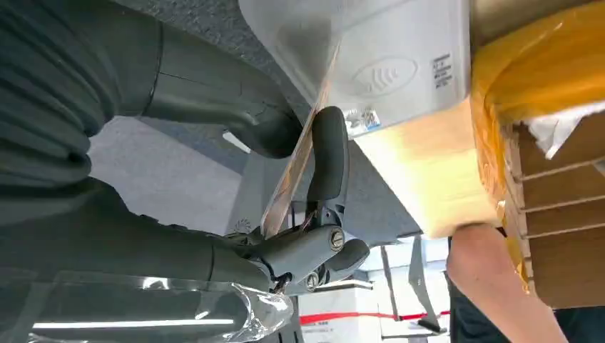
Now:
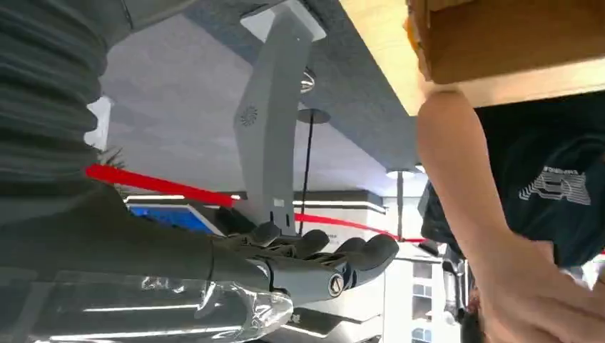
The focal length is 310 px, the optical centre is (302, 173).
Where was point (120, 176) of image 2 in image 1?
hidden
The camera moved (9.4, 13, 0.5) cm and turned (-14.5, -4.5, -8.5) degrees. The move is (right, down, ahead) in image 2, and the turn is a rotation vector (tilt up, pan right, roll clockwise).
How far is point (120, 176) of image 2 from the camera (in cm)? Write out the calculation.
In image 1: hidden, so can't triangulate
Depth by eye ≈ 125.8 cm
